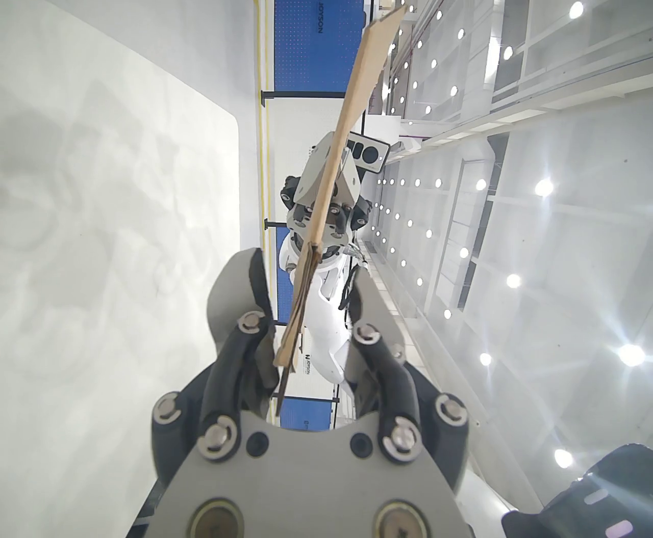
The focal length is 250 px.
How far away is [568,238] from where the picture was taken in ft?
9.825

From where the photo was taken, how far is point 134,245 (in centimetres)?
29.4

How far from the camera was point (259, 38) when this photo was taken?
2.379 m

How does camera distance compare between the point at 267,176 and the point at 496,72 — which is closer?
the point at 267,176

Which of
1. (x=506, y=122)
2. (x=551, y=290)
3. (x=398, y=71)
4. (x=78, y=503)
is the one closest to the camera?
(x=78, y=503)

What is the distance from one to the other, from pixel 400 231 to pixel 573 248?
433.5 cm

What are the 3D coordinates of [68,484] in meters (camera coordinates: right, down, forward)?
(-0.244, 0.212, 0.211)

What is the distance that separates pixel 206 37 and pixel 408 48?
6930 millimetres

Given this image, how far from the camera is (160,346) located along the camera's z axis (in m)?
0.365

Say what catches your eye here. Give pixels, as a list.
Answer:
- carton (352, 111)

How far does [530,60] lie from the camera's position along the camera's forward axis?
3000 millimetres

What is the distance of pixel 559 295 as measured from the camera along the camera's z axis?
310.8 cm

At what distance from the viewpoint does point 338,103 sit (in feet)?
8.369

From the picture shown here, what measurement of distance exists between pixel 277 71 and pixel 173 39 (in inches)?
69.09

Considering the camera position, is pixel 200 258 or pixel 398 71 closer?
pixel 200 258

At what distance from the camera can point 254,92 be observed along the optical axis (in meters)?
2.373

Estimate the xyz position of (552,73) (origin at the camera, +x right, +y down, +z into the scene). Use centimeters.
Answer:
(303.3, -252.7, 270.7)

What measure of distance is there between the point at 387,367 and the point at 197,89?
73.78 inches
